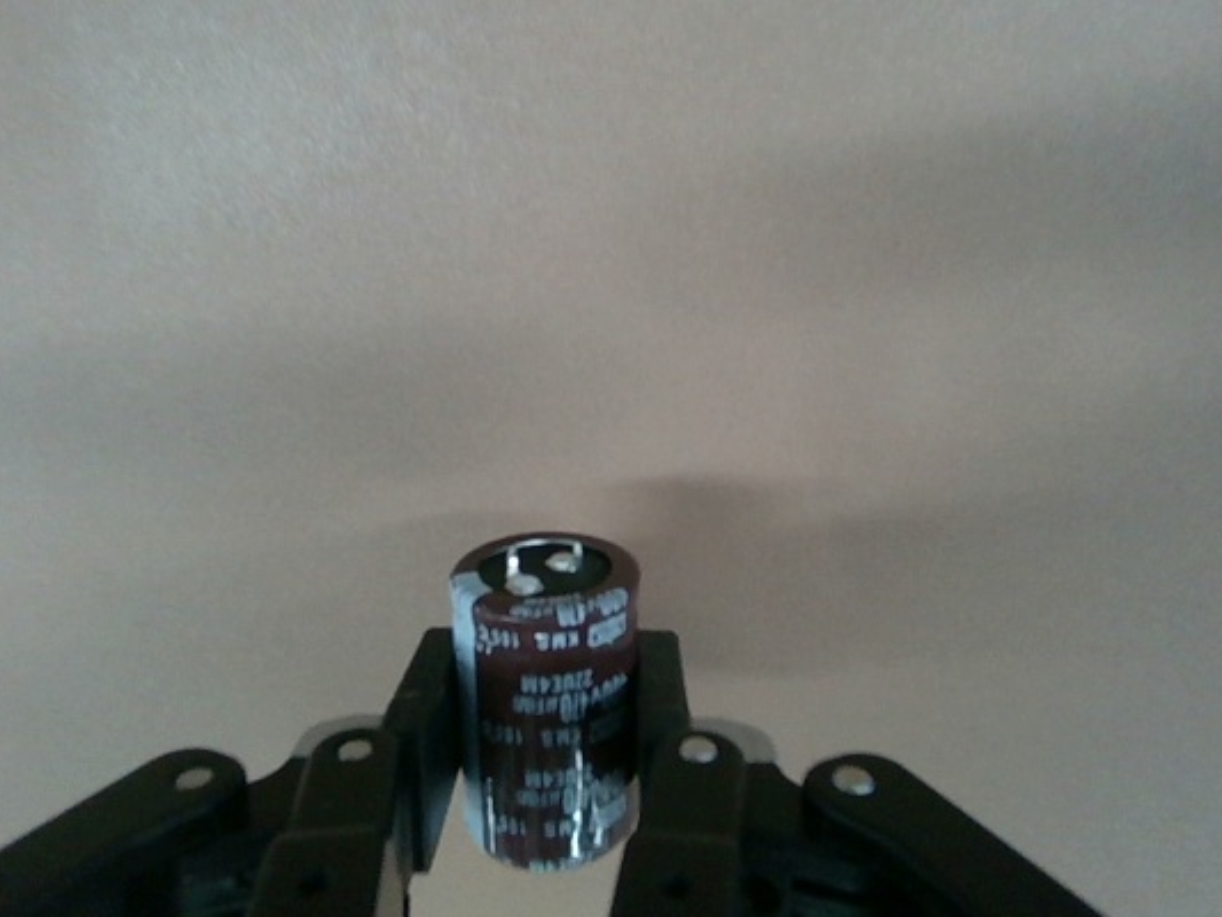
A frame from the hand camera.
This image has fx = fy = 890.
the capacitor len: 5.2 cm
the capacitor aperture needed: 2.6 cm
